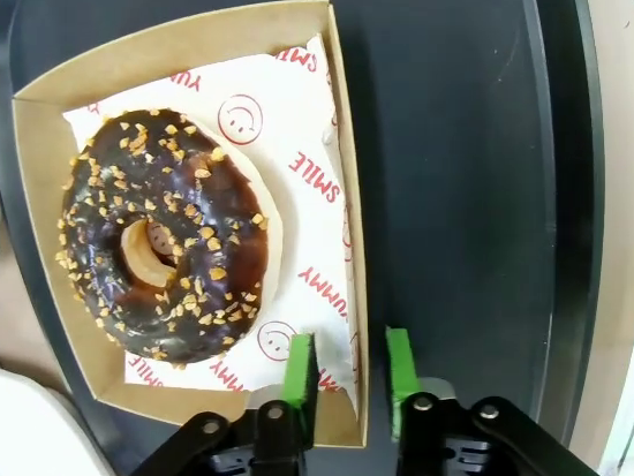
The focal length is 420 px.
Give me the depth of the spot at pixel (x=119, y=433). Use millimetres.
The camera is 237 millimetres from the spot at pixel (x=119, y=433).
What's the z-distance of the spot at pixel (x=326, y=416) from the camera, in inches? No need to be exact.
Somewhere near 6 inches.
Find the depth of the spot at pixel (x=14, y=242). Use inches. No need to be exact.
That's 7 inches.
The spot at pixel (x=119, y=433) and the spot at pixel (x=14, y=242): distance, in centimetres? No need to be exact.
About 14 centimetres apart.
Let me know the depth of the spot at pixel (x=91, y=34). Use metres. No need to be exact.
0.15 metres from the camera.
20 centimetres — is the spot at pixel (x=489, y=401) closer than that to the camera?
yes
